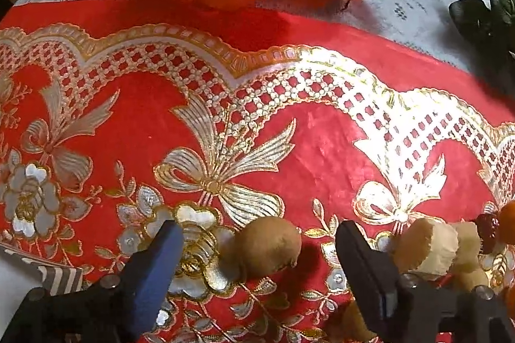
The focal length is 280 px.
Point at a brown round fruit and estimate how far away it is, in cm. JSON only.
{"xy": [269, 246], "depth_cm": 10.7}
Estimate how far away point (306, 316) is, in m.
0.119
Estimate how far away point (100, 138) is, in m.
0.140
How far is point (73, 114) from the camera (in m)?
0.143
